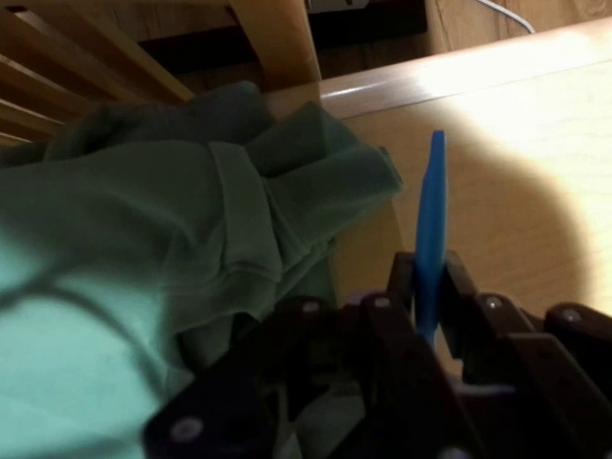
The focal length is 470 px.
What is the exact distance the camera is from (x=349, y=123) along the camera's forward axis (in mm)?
262

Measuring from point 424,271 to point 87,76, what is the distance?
28.8 centimetres

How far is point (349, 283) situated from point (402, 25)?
2.697 feet

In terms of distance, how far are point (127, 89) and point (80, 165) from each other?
18.0cm

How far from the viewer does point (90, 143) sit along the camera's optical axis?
0.802 feet

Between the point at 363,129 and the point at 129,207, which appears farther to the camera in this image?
the point at 363,129

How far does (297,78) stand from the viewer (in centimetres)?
29.2

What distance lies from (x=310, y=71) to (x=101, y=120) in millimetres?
123

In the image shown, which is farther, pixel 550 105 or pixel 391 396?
pixel 550 105

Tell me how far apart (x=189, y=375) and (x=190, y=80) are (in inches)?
36.00

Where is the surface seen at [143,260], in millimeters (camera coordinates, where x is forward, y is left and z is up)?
(208, 70, -14)

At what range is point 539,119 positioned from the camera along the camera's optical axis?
255mm

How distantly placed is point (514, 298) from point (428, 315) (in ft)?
0.481

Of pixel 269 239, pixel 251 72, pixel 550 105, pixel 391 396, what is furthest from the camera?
pixel 251 72

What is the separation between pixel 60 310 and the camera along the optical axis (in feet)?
0.706

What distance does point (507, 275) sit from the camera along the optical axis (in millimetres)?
266

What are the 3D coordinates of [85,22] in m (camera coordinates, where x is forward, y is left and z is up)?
(0.257, 0.117, 0.110)

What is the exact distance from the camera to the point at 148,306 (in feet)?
0.696

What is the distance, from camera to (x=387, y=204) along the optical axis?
265 millimetres

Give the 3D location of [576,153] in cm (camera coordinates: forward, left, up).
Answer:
(25.5, -15.3, 4.3)

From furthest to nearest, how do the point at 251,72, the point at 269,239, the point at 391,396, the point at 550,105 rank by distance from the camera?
the point at 251,72
the point at 550,105
the point at 269,239
the point at 391,396

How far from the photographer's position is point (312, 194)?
8.46 inches

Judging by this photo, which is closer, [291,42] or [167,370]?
[167,370]
